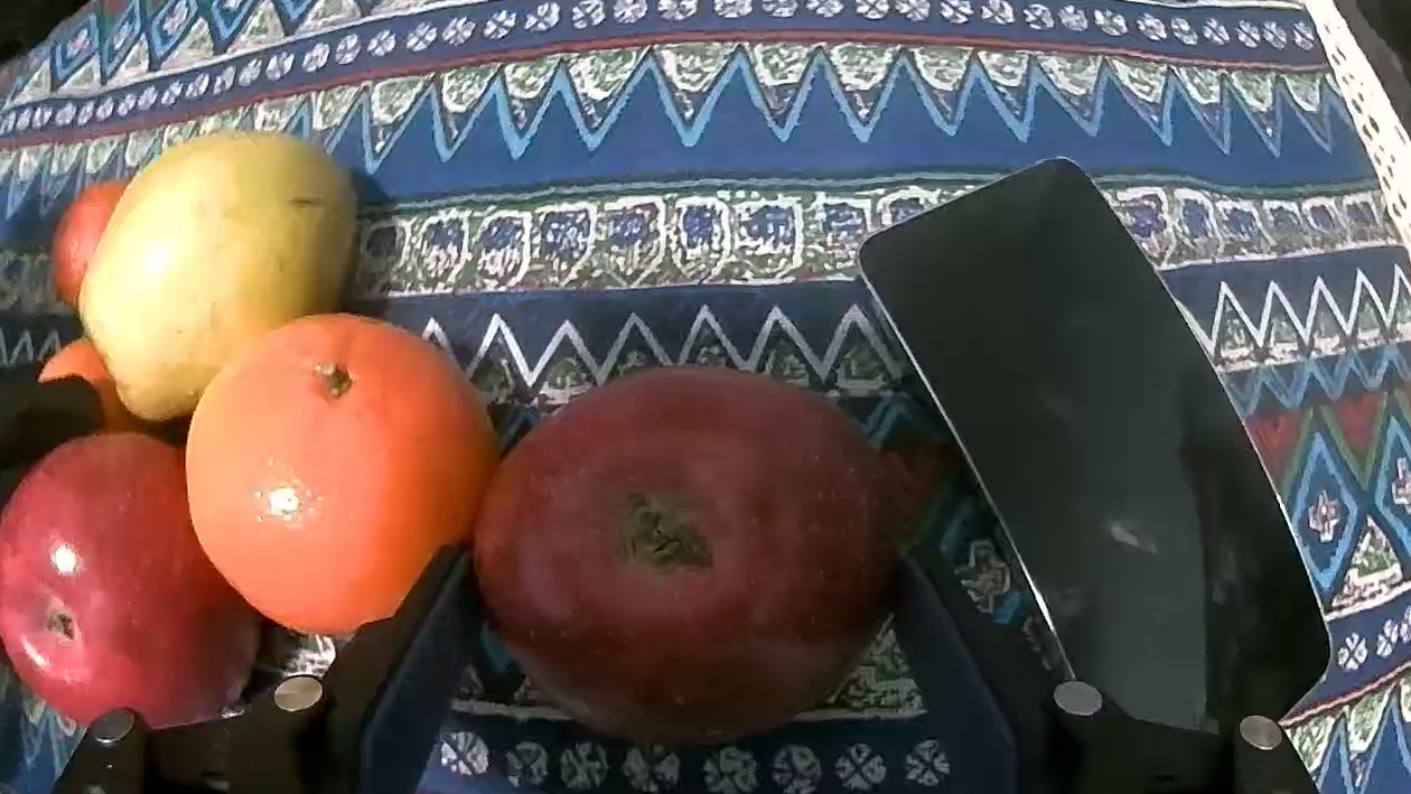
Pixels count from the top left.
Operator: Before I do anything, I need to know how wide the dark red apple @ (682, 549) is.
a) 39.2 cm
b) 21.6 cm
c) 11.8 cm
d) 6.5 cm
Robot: d
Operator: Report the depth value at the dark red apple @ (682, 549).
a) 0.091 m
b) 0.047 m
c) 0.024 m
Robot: a
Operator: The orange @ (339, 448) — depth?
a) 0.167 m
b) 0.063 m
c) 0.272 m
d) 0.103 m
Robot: d
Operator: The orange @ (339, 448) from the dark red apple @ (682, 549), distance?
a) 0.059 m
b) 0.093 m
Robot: a
